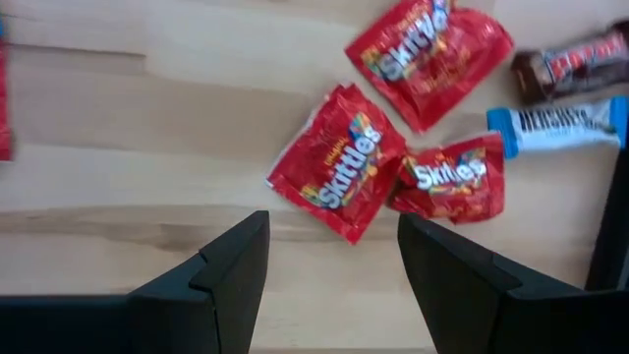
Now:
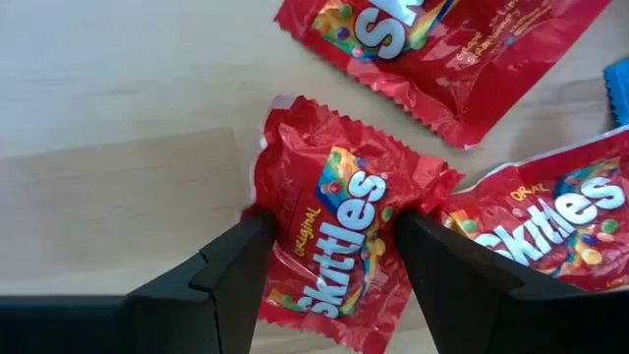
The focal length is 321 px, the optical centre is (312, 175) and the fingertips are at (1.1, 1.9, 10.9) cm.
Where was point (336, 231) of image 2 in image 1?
[352, 151]
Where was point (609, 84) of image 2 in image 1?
[488, 119]
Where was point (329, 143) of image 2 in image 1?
[358, 109]
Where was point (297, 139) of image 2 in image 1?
[344, 102]
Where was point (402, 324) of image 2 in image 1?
[372, 232]
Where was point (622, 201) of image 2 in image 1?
[485, 172]
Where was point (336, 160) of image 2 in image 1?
[360, 118]
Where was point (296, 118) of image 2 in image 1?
[345, 93]
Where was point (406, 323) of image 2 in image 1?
[375, 234]
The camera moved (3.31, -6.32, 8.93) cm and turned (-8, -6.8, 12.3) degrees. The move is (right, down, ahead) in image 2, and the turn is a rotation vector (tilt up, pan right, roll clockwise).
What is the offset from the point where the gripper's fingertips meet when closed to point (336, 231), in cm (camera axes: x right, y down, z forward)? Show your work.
In image 1: (352, 151)
Lens distortion: small
Corrected for the turn = (352, 151) rotated by (8, 6.8, -12.3) degrees = (381, 92)
Parallax in y = 92 - 231 = -139 px
Pixels from centre = 92 - 175 = -83 px
Depth = (focal length · move down - pixels from centre · move ahead) / parallax = (321 · (-6.32) - (-83) · 8.93) / (-139) = (-2028.72 - (-741.19)) / (-139) = -1287.53 / (-139) = 9.3 cm
Right of the camera = (x - centre x) · depth / focal length = (336 - 312) · 9.3 / 321 = 0.7 cm
Down from the camera = (y - centre y) · depth / focal length = (231 - 175) · 9.3 / 321 = 1.6 cm
Offset = (right, down, depth) - fingertips = (0.7, 1.6, 9.3) - (1.1, 1.9, 10.9) = (-0.4, -0.3, -1.6) cm
Between the fingers? yes
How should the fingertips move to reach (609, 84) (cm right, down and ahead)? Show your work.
In image 1: (488, 119)
Lens distortion: small
Corrected for the turn = (488, 119) rotated by (8, 6.8, -12.3) degrees = (527, 19)
Parallax in x = 527 - 609 = -82 px
Pixels from centre = 527 - 312 = 215 px
Depth = (focal length · move right - pixels from centre · move ahead) / parallax = (321 · 3.31 - 215 · 8.93) / (-82) = (1062.51 - 1919.95) / (-82) = -857.44 / (-82) = 10.5 cm
Right of the camera = (x - centre x) · depth / focal length = (609 - 312) · 10.5 / 321 = 9.7 cm
Down from the camera = (y - centre y) · depth / focal length = (84 - 175) · 10.5 / 321 = -3.0 cm
Offset = (right, down, depth) - fingertips = (9.7, -3.0, 10.5) - (1.1, 1.9, 10.9) = (8.6, -4.9, -0.4) cm
Between the fingers? no
